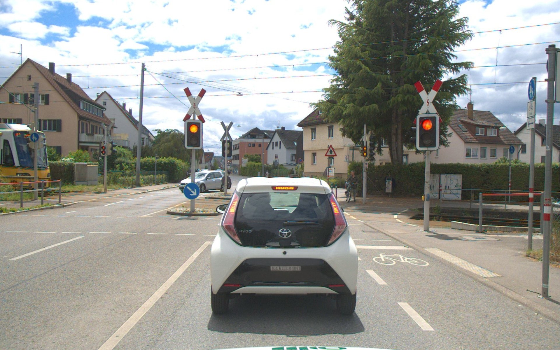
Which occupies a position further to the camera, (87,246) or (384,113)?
(384,113)

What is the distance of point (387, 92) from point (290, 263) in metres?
24.5

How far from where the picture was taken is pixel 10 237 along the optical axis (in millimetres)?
11102

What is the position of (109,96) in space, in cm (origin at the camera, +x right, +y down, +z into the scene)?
(-2949, -1208, 7934)

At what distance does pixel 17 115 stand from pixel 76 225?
152ft

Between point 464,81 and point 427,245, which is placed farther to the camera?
point 464,81

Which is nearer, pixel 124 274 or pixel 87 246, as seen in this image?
pixel 124 274

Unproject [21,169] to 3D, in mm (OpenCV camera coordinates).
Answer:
(-14014, -163, 25060)

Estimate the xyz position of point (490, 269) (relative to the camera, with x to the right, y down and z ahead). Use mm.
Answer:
(3394, 1536, 7757)

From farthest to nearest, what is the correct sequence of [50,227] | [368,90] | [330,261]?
[368,90] → [50,227] → [330,261]

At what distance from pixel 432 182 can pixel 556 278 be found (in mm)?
19989

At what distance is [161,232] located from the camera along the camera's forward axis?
40.3 feet

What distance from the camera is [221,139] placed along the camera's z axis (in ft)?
97.2

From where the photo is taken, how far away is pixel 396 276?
23.9ft

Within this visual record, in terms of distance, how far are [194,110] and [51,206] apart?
748 centimetres

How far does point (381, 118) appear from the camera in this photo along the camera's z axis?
28219 millimetres

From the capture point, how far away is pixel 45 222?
45.3 feet

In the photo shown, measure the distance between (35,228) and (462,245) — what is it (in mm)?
10961

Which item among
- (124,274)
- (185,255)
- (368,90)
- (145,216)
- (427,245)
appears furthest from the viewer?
(368,90)

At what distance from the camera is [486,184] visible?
2590 centimetres

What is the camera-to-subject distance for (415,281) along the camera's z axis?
6.95 meters

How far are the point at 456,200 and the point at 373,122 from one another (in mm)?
6123

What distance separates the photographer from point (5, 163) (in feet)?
81.6
